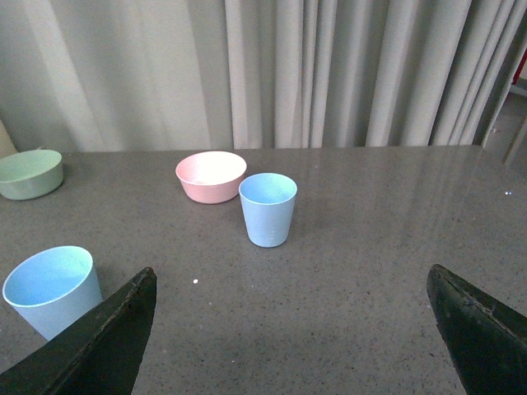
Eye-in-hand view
The cup seen at (52, 288) sideways from the fingers: how far?
A: left: 9.2 inches B: right: 9.2 inches
A
What advance is still needed to bring the fingertips level with the cup seen at (52, 288)?
A: 7.0 inches B: 24.1 inches C: 12.9 inches
A
